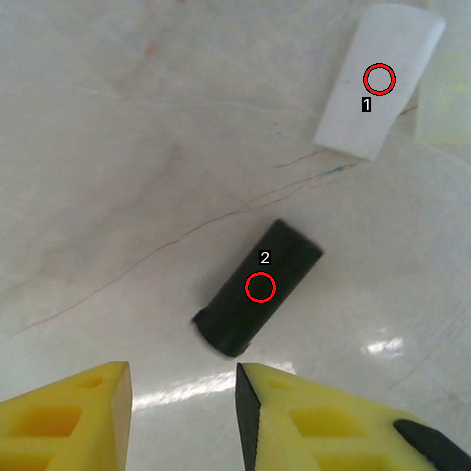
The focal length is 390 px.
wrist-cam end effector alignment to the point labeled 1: right 4 cm; up 7 cm
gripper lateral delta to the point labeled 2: right 2 cm
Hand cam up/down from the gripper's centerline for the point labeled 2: up
